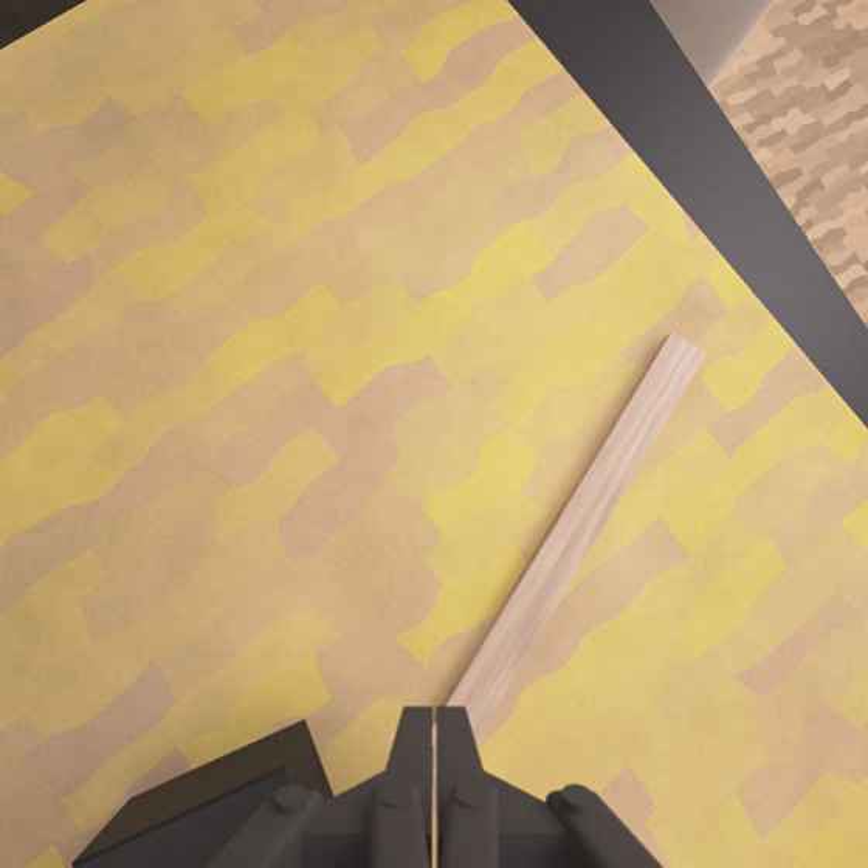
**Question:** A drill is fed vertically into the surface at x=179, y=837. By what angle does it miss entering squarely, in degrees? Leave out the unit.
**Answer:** 0

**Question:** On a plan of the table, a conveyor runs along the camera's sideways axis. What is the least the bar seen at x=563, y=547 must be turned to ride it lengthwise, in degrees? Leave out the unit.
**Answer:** 57

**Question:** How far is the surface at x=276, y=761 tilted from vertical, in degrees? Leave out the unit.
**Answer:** 1

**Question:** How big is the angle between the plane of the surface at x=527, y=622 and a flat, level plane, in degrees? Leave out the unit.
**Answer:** 0

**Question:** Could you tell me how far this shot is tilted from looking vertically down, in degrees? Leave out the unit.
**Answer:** 9

